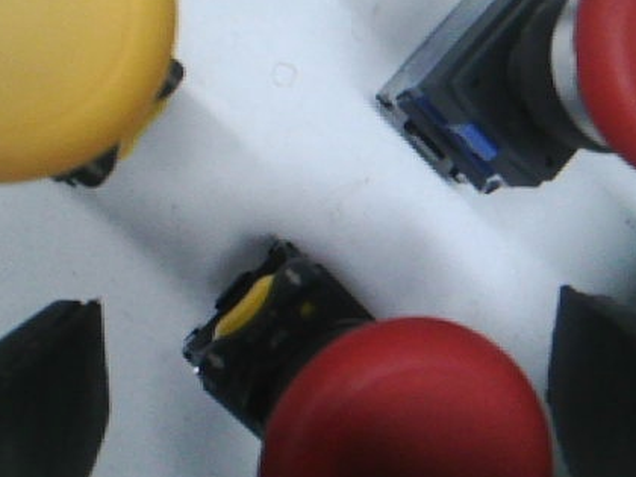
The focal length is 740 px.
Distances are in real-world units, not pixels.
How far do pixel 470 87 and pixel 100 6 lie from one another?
0.246 ft

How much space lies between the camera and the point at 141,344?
0.158 meters

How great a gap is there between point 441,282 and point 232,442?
0.193ft

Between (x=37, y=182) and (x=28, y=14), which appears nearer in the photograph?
(x=28, y=14)

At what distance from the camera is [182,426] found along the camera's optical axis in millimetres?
162

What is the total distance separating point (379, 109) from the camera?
166 millimetres

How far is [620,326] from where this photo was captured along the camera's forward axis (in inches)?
3.92

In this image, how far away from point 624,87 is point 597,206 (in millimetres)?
94

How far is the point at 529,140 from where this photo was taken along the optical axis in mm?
134

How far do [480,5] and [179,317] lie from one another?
0.298ft

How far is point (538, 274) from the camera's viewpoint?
0.595 ft

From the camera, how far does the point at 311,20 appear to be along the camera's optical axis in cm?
16.0

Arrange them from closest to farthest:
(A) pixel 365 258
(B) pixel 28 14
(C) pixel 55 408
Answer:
(B) pixel 28 14
(C) pixel 55 408
(A) pixel 365 258

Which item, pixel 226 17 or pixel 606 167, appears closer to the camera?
pixel 226 17

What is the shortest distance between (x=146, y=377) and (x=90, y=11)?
0.323 feet

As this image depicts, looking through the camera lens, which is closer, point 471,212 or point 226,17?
point 226,17

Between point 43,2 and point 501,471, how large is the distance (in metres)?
0.076

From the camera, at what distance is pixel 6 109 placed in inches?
2.98

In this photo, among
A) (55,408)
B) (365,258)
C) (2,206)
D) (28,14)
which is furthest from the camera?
(365,258)

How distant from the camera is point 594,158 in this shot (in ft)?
0.599

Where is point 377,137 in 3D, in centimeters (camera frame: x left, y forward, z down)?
(-1.4, 16.7, -2.3)

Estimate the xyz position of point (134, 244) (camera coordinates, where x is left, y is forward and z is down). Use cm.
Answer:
(3.8, 15.5, 0.1)

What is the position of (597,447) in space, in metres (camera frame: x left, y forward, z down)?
(-0.038, 0.105, 0.028)
